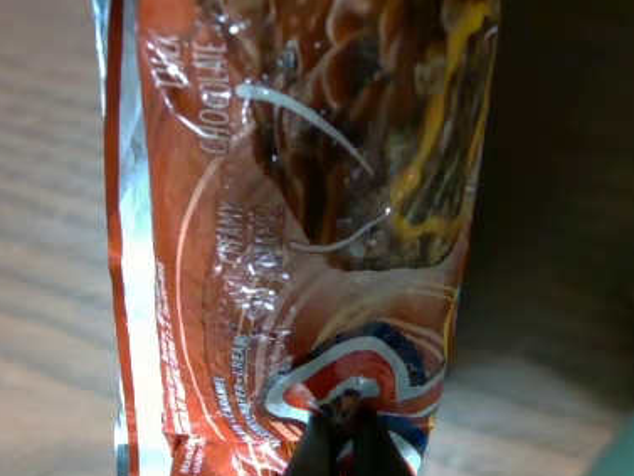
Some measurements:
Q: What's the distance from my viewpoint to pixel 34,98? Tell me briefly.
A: The camera is 8.7 cm from pixel 34,98.
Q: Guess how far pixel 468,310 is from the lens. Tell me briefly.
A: Close to 8.9 cm.
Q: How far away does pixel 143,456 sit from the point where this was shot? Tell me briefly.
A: Roughly 10.1 cm.
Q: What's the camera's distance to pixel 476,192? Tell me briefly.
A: Looks like 8.1 cm.
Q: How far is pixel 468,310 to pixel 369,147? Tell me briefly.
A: My estimate is 3.4 cm.
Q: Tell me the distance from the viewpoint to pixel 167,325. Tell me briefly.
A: The depth is 8.8 cm.
